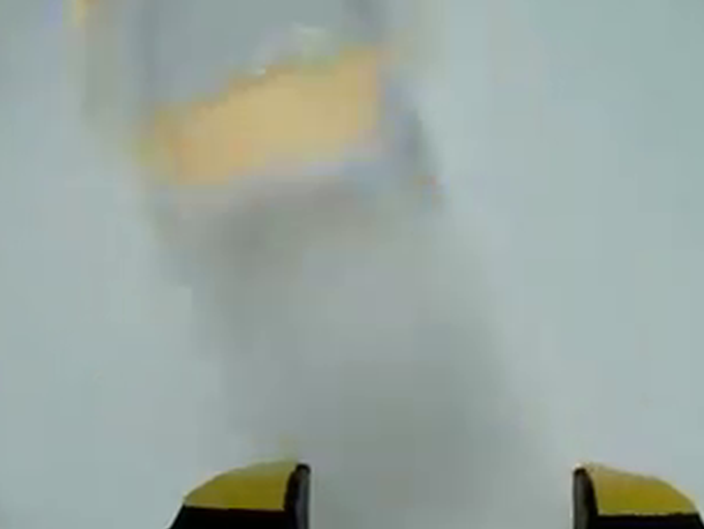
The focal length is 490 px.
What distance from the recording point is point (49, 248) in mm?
189

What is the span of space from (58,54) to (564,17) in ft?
0.870

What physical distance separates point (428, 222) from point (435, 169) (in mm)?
22

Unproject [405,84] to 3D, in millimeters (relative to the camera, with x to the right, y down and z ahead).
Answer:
(21, -75, 194)

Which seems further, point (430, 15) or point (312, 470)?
point (430, 15)

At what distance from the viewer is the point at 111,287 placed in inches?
7.22

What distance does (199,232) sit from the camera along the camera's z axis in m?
0.186

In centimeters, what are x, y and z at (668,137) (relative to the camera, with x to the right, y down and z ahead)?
(14.1, -5.8, 18.1)

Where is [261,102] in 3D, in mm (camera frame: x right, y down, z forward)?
(-39, -67, 196)

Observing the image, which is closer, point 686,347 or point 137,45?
point 686,347

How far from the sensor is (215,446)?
0.168 m

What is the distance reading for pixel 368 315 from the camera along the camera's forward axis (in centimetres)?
17.4

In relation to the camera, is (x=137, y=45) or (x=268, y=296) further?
(x=137, y=45)

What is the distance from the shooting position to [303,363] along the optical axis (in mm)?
172

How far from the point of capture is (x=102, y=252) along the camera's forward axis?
0.187m

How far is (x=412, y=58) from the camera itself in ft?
0.644

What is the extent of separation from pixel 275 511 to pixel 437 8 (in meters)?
0.210

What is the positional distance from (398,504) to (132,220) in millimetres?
151

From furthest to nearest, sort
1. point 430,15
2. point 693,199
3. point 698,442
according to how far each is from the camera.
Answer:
point 430,15
point 693,199
point 698,442

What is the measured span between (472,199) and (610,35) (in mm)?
117

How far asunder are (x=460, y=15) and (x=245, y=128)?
11.0 cm

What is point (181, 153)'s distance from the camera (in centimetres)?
19.4

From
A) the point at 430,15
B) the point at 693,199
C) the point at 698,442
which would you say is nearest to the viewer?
the point at 698,442
